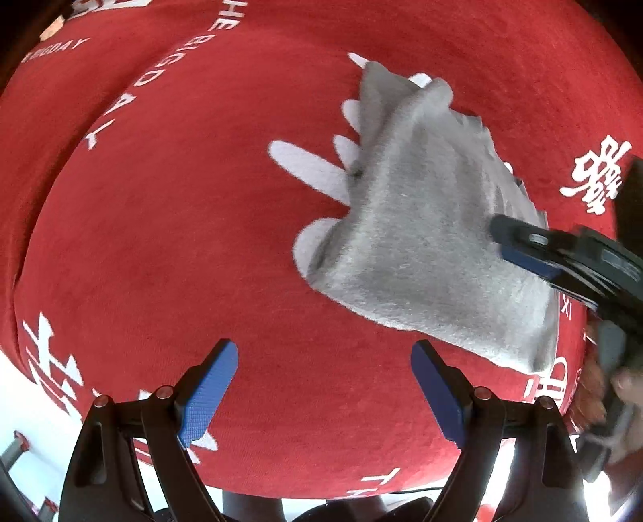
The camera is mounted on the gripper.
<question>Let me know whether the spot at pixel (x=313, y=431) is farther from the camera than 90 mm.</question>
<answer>yes</answer>
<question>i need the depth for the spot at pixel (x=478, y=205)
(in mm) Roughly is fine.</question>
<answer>195</answer>
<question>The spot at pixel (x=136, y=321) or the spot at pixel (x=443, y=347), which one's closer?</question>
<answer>spot at pixel (x=136, y=321)</answer>
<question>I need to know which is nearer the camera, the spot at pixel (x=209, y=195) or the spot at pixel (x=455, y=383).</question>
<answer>spot at pixel (x=455, y=383)</answer>
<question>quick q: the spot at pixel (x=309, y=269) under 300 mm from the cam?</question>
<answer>yes</answer>
